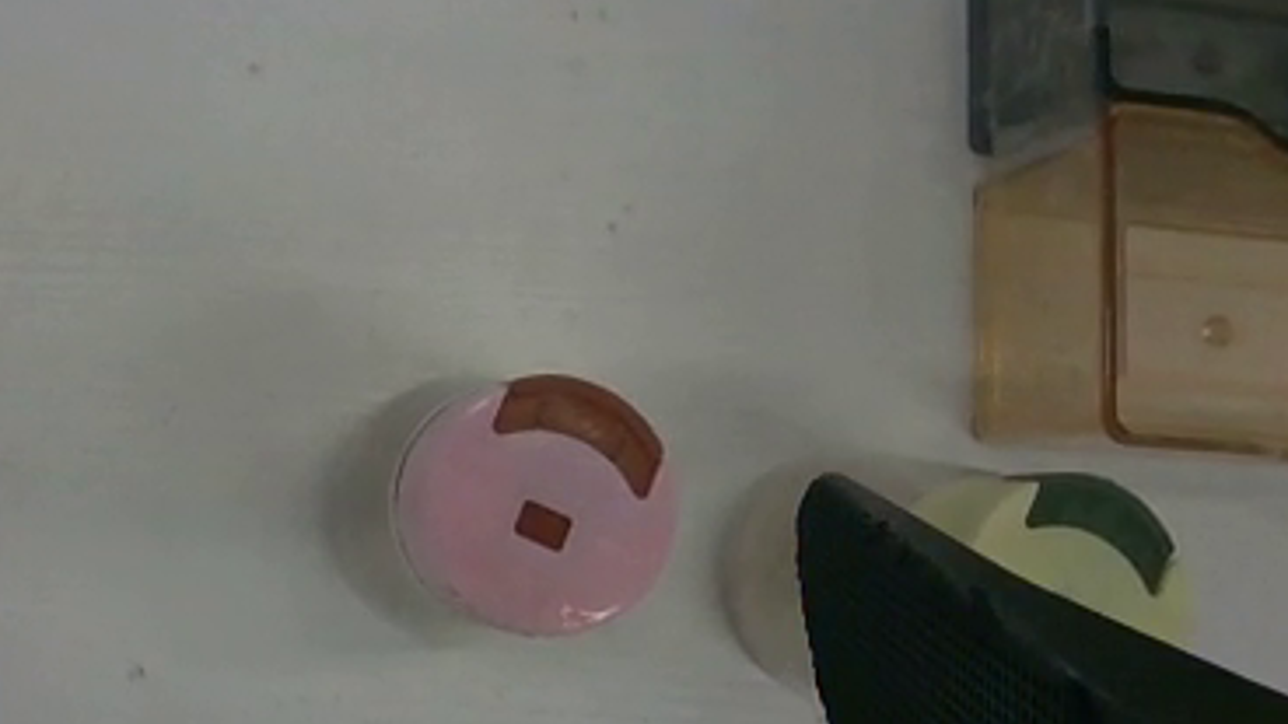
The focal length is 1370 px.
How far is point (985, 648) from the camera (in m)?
0.097
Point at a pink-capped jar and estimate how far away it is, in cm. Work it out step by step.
Pixel: (537, 498)
Endpoints: (535, 375), (535, 634)
Span in the image = 634 - 375 = 259 px
Actual span ~ 4.6 cm
Distance = focal length * actual span / span in the image = 1370 * 4.6 / 259 = 24.3 cm
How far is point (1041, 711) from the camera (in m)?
0.088
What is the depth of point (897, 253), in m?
0.375
